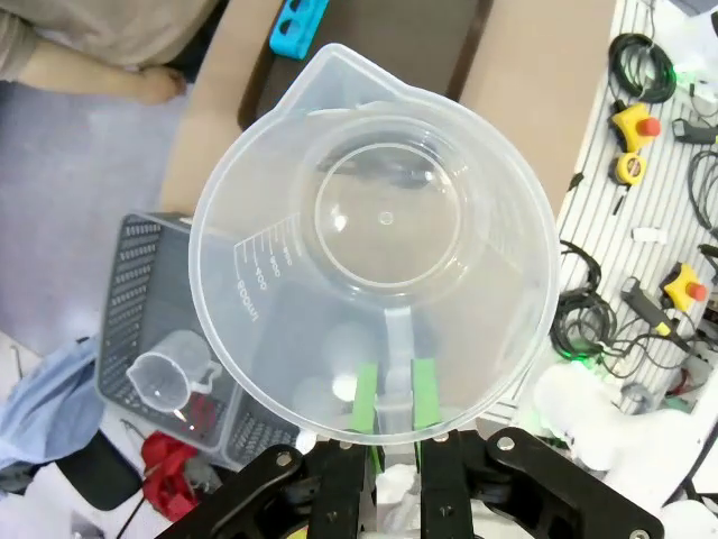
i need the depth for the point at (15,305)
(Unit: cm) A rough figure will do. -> approximately 161 centimeters
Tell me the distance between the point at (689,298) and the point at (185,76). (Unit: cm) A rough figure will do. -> approximately 115 centimeters
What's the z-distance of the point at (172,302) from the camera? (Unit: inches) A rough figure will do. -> approximately 24 inches
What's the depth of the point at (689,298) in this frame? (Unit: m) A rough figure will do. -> approximately 0.68 meters
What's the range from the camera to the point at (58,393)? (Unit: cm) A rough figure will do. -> approximately 114 centimeters
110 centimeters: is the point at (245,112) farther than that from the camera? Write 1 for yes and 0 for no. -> 0
